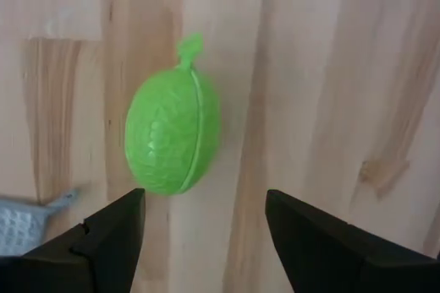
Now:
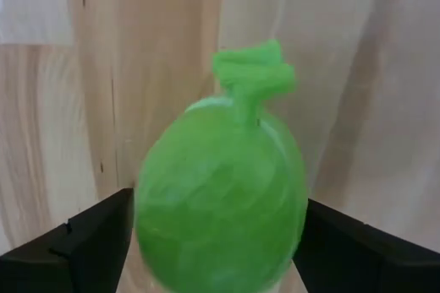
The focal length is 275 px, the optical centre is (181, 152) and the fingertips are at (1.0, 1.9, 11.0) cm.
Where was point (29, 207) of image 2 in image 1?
[56, 153]
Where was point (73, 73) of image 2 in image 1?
[99, 58]
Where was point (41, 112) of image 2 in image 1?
[76, 83]
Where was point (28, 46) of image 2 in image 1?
[74, 41]
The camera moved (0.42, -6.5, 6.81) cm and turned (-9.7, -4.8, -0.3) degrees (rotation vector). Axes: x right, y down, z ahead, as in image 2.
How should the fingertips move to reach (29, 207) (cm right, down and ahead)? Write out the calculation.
Match in image 1: (56, 153)
Lens distortion: small
With the camera's turn undone = (56, 153) rotated by (9.7, 4.8, 0.3) degrees = (82, 106)
Disparity in y = 106 − 207 = -101 px
Pixels from centre = 106 − 152 = -46 px
Depth = (focal length × move down − pixels from centre × move ahead) / disparity = (275 × (-6.5) − (-46) × 6.81) / (-101) = (-1787.5 − (-313.26)) / (-101) = -1474.24 / (-101) = 14.6 cm
Right of the camera = (x − centre x) × depth / focal length = (29 − 181) × 14.6 / 275 = -8.1 cm
Down from the camera = (y − centre y) × depth / focal length = (207 − 152) × 14.6 / 275 = 2.9 cm
From the fingertips = (right, down, depth) − fingertips = (-8.1, 2.9, 14.6) − (1.0, 1.9, 11.0) = (-9.1, 1.0, 3.6) cm
Between the fingers? no
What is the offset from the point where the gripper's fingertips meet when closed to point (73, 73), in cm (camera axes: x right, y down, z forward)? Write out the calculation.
Match in image 1: (99, 58)
Lens distortion: small
With the camera's turn undone = (99, 58) rotated by (9.7, 4.8, 0.3) degrees = (119, 5)
Disparity in y = 5 − 73 = -68 px
Pixels from centre = 5 − 152 = -147 px
Depth = (focal length × move down − pixels from centre × move ahead) / disparity = (275 × (-6.5) − (-147) × 6.81) / (-68) = (-1787.5 − (-1001.07)) / (-68) = -786.43 / (-68) = 11.6 cm
Right of the camera = (x − centre x) × depth / focal length = (73 − 181) × 11.6 / 275 = -4.6 cm
Down from the camera = (y − centre y) × depth / focal length = (73 − 152) × 11.6 / 275 = -3.3 cm
From the fingertips = (right, down, depth) − fingertips = (-4.6, -3.3, 11.6) − (1.0, 1.9, 11.0) = (-5.6, -5.2, 0.6) cm
Between the fingers? no
